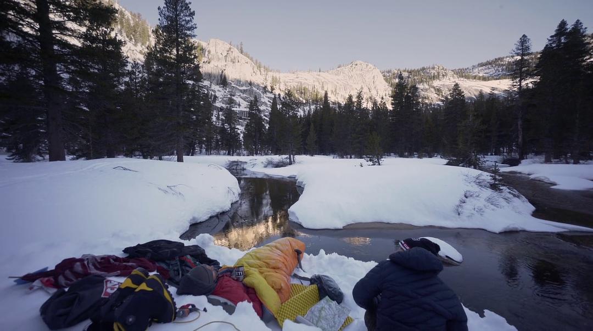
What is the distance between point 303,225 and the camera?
1108cm

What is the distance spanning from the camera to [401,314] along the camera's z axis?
2396 millimetres

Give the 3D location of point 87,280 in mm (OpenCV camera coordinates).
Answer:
(-2965, 1629, 3113)

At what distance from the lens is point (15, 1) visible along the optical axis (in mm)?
8195

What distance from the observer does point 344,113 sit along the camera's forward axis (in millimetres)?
48438

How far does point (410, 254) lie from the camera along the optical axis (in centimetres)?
244

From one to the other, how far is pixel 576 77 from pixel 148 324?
39247 mm

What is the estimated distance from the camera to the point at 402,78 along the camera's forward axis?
39.3m

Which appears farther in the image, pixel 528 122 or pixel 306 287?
pixel 528 122

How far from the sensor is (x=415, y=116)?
132ft

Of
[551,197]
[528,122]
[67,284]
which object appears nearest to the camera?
[67,284]

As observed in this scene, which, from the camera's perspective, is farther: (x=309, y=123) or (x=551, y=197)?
(x=309, y=123)

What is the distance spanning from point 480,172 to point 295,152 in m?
38.0

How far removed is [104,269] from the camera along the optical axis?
387cm

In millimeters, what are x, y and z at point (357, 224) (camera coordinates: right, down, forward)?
(3038, 2942, 10984)

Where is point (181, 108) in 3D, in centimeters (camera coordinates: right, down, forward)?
(-936, -460, 1786)

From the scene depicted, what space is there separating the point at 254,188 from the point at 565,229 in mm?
20561

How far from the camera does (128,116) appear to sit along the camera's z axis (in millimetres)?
17297

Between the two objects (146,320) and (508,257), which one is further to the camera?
(508,257)

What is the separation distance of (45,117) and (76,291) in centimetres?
1519

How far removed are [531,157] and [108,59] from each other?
48.3m

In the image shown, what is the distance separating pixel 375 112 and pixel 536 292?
163 ft

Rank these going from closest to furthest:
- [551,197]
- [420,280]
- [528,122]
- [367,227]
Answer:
[420,280], [367,227], [551,197], [528,122]
